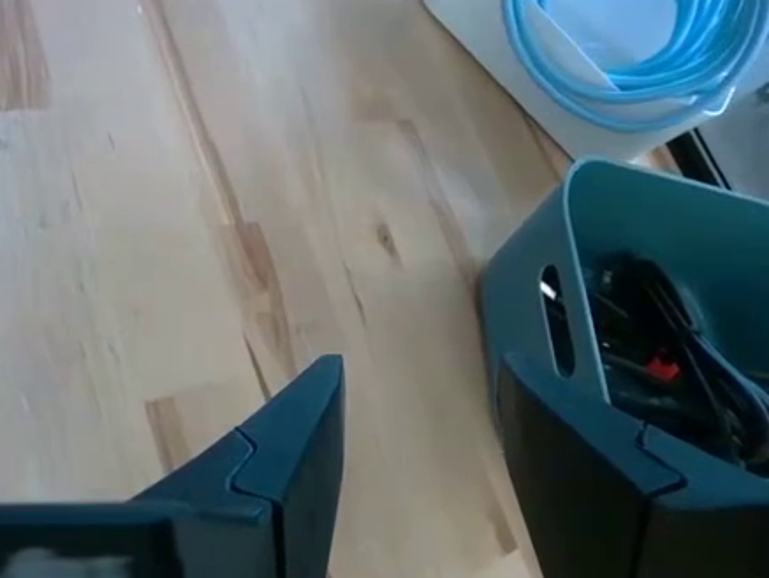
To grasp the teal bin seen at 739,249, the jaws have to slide right.
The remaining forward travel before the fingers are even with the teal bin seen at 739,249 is 22.6 cm.
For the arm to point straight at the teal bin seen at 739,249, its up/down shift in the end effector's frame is 4.0 cm down.
